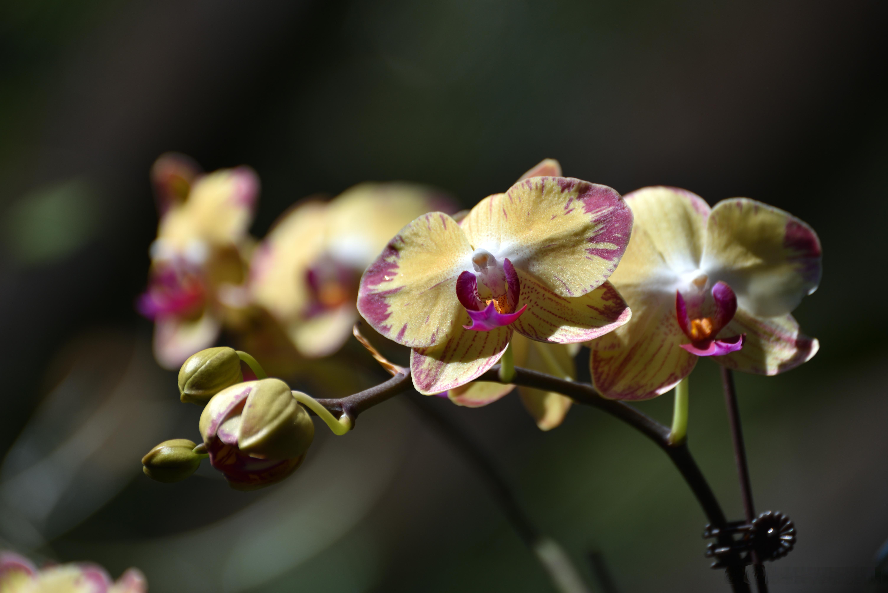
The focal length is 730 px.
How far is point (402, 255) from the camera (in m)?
0.197
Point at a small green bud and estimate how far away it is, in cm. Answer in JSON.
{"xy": [209, 374], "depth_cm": 18.2}
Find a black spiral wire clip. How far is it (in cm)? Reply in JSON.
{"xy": [750, 539], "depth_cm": 18.0}
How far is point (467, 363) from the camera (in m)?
0.194
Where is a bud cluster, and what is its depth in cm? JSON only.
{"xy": [234, 425], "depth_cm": 17.0}
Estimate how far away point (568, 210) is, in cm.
19.3
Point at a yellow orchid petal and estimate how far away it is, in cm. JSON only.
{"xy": [554, 232], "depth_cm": 19.8}
